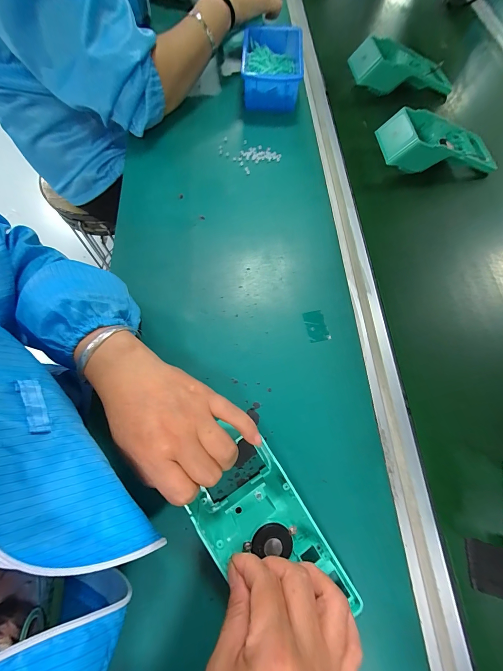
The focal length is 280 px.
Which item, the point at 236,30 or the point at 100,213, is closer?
the point at 236,30

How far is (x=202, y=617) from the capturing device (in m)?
0.237

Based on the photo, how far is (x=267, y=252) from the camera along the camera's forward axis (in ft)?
1.221

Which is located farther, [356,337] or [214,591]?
[356,337]

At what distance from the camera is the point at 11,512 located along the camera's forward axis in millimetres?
164

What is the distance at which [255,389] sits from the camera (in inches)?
12.18

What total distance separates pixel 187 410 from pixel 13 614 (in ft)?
0.497

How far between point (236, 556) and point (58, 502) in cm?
13.2

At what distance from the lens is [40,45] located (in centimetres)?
39.2

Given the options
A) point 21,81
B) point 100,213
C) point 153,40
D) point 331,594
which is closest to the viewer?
point 331,594

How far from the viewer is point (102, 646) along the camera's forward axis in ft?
0.546

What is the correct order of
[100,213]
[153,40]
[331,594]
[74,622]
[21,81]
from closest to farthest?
[74,622] < [331,594] < [153,40] < [21,81] < [100,213]

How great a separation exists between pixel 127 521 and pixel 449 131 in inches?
26.18

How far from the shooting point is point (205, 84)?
1.680 feet

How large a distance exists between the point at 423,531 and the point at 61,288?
1.337 feet

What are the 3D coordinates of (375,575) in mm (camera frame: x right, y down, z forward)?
(112, 216, 255)

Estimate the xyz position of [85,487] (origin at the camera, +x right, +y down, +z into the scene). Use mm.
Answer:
(-108, 99, 185)

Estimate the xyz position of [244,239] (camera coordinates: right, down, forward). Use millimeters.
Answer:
(-10, -131, 387)

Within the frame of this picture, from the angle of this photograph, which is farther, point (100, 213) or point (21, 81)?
point (100, 213)

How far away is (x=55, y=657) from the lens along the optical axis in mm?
149

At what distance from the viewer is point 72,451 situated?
18.9 cm

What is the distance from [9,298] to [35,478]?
16.9 cm

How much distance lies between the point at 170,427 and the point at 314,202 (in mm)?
356
